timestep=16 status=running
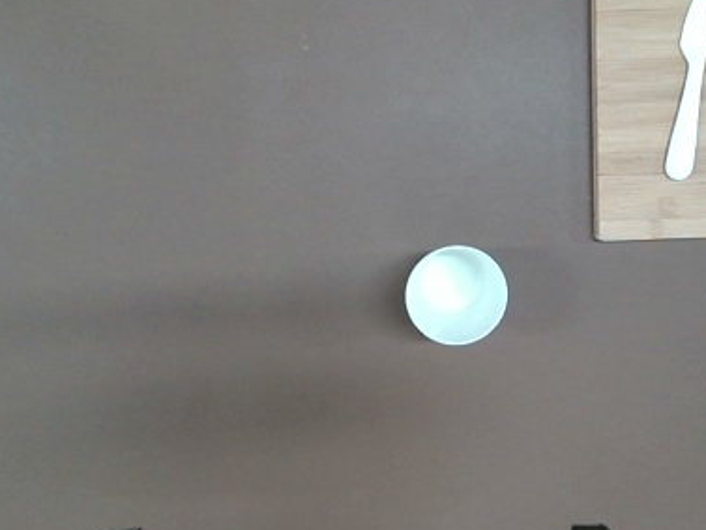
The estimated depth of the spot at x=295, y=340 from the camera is 64.2 centimeters.
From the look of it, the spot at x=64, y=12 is 62.8 centimeters from the camera.
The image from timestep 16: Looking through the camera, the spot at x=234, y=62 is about 62.1 centimeters away.
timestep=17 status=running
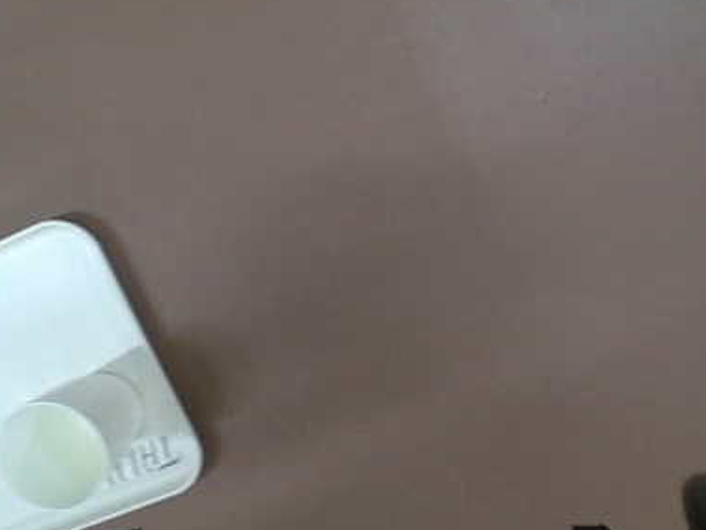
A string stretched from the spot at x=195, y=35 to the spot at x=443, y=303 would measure 24.6 centimeters.
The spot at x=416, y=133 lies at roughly 48.4 centimeters from the camera.
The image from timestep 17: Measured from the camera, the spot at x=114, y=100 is 50.8 centimeters away.
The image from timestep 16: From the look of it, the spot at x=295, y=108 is 62.1 centimeters from the camera.
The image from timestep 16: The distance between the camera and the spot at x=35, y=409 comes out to 66.8 centimeters.
